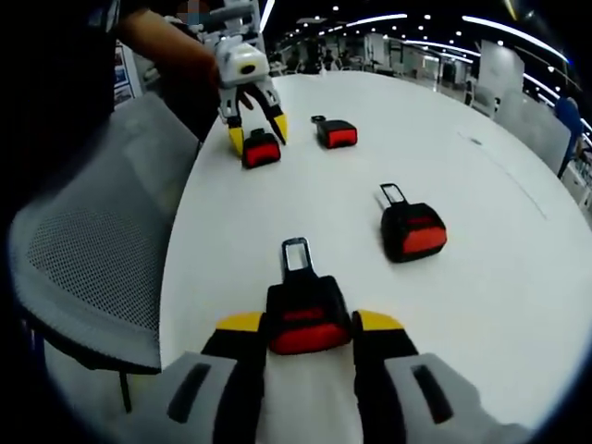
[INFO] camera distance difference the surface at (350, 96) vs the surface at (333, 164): 26.9 centimetres
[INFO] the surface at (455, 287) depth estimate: 12.0 centimetres
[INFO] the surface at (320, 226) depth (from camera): 17.8 centimetres
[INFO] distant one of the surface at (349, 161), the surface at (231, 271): The surface at (349, 161)
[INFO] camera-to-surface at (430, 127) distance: 33.1 centimetres
